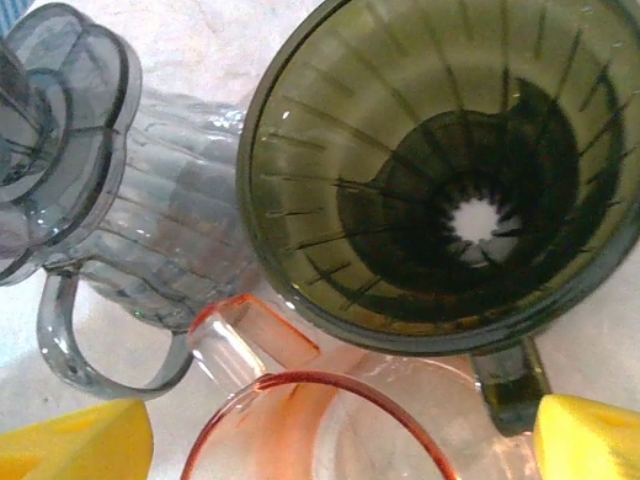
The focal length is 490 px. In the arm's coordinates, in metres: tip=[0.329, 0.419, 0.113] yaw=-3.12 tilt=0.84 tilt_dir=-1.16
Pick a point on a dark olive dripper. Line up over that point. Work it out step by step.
Dark olive dripper: pixel (462, 154)
Going straight down, the gripper lands at: (443, 407)
Gap right in the image ≈ 0.019 m
Gap up in the image ≈ 0.085 m
Image right, in the arm's axes = (cos(yaw), sin(yaw)) = (cos(-3.12), sin(-3.12)) = (-1.000, -0.022)
Image up, in the arm's axes = (-sin(yaw), cos(yaw)) = (0.022, -1.000)
Move = gap right × image right + gap up × image up = 0.019 × (-1.000, -0.022) + 0.085 × (0.022, -1.000) = (-0.017, -0.085) m
New position = tip + move = (0.329, 0.419) + (-0.017, -0.085) = (0.312, 0.334) m
Distance to move = √((-0.017)² + (-0.085)²) = 0.087 m
Lined up already (within 0.02 m)? 0.087 ≥ 0.02, so no
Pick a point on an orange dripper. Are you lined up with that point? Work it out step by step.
Orange dripper: pixel (326, 449)
Going straight down, the gripper lands at: (443, 407)
Gap right in the image ≈ -0.048 m
Gap up in the image ≈ -0.017 m
Image right, in the arm's axes = (cos(yaw), sin(yaw)) = (cos(-3.12), sin(-3.12)) = (-1.000, -0.022)
Image up, in the arm's axes = (-sin(yaw), cos(yaw)) = (0.022, -1.000)
Move = gap right × image right + gap up × image up = -0.048 × (-1.000, -0.022) + (-0.017) × (0.022, -1.000) = (0.048, 0.018) m
New position = tip + move = (0.329, 0.419) + (0.048, 0.018) = (0.377, 0.437) m
Distance to move = √(0.048² + 0.018²) = 0.051 m
Lined up (within 0.02 m)? 0.051 ≥ 0.02, so no
